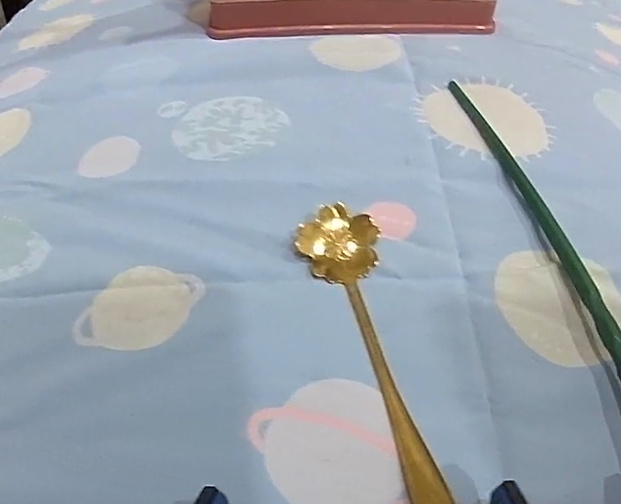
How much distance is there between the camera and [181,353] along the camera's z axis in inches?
5.84

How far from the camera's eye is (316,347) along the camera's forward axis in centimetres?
15.0

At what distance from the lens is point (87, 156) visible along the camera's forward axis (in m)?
0.214

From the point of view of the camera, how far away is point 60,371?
145mm

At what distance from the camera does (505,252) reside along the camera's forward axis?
0.570ft

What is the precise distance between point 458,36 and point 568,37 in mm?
103

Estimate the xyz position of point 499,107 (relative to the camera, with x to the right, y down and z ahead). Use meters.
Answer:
(0.093, -0.078, 0.235)

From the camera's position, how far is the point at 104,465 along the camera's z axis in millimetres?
125

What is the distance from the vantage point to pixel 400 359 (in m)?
0.147

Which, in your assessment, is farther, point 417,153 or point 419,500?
point 417,153

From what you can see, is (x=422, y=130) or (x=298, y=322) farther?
(x=422, y=130)

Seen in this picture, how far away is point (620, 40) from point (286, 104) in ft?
0.985

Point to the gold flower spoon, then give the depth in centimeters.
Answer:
(385, 369), 14.5 centimeters

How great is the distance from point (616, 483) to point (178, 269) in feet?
0.526

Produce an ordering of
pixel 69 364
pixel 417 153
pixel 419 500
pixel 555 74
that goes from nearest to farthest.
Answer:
pixel 419 500
pixel 69 364
pixel 417 153
pixel 555 74

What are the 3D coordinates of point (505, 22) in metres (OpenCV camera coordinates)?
(0.131, -0.172, 0.311)

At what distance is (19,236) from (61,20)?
26.0 centimetres

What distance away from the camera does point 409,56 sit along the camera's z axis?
0.866 ft
